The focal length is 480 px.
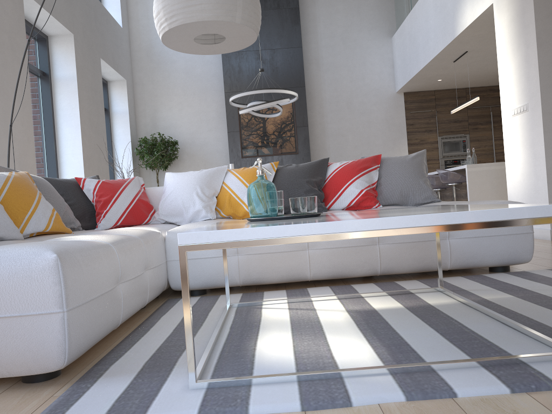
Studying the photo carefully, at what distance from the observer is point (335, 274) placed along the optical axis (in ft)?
9.17

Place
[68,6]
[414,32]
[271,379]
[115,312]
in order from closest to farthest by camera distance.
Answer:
[271,379], [115,312], [68,6], [414,32]

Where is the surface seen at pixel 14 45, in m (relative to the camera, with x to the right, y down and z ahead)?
(-2.64, -1.63, 4.83)

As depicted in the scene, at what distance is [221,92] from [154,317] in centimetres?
739

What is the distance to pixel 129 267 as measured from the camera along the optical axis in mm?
2054

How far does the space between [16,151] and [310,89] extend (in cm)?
575

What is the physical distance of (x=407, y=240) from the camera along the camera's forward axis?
109 inches

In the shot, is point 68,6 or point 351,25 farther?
point 351,25

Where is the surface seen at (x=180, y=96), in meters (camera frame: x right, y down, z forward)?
(-1.83, -2.11, 9.15)

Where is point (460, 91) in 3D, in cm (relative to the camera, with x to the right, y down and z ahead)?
(354, -221, 918)

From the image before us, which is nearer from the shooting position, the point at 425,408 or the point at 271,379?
the point at 425,408

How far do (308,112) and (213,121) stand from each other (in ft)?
5.99

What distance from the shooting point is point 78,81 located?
21.1 feet

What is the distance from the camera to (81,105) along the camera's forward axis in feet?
21.3

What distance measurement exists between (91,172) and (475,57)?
5852mm

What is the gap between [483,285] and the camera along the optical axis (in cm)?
246

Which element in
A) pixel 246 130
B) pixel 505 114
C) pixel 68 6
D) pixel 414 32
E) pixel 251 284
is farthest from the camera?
pixel 246 130

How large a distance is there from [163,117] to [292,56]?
8.85 ft

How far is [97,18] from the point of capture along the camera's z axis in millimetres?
7403

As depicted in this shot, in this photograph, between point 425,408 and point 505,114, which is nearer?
point 425,408

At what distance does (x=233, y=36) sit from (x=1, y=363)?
197cm

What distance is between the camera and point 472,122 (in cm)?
918

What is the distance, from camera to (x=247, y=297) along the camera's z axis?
2635 mm
